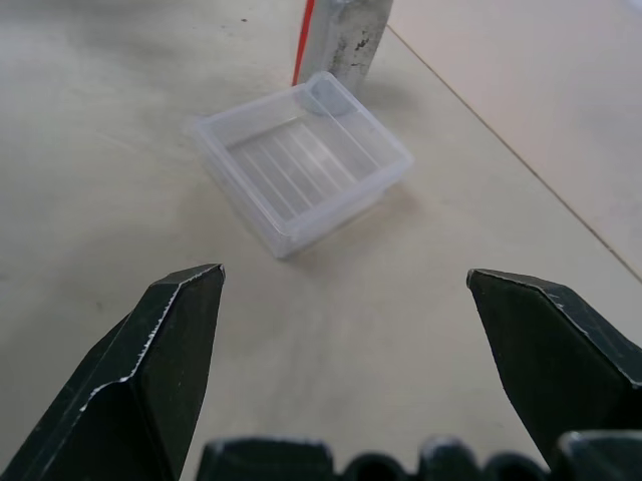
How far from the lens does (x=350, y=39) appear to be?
0.837ft

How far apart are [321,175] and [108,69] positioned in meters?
0.17

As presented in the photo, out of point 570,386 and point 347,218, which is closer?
point 570,386

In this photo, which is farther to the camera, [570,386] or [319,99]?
[319,99]

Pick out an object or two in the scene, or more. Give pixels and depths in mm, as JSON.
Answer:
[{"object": "jar", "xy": [347, 39], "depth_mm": 254}, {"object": "box", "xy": [300, 169], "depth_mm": 268}]

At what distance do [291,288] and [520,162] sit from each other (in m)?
0.23

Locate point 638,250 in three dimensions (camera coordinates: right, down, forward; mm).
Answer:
(249, 8, 301)

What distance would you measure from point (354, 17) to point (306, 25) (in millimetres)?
34

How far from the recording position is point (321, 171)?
0.891ft

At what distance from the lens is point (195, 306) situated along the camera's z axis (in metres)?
0.08

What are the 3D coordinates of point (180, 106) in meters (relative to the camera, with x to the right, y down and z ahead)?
(-0.095, -0.093, 0.275)

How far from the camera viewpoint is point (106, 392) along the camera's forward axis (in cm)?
5.6

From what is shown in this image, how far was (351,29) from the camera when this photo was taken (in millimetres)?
249

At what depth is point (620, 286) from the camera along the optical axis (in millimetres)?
279

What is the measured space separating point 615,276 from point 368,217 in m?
0.19

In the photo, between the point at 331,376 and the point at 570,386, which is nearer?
the point at 570,386

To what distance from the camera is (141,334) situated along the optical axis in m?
0.06

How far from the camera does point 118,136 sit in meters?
0.25
